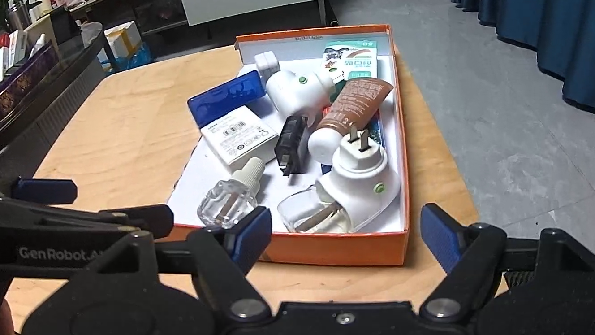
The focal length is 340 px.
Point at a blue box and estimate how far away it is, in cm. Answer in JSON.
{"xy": [227, 95], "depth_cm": 34.5}
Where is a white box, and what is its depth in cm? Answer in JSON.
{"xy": [239, 140], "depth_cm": 30.4}
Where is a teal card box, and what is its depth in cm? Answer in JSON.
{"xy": [351, 61], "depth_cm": 39.1}
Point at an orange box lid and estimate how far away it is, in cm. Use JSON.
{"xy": [339, 247], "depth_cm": 20.9}
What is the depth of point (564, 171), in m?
0.730
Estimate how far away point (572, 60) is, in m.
0.884
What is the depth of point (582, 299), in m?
0.049
